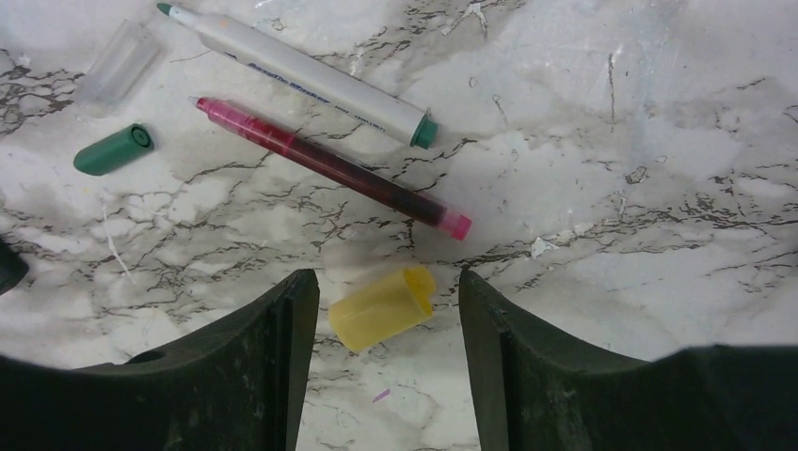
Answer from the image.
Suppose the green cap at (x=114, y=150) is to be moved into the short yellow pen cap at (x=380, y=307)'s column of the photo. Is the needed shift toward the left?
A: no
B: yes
A
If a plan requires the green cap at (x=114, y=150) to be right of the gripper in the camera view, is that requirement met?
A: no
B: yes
A
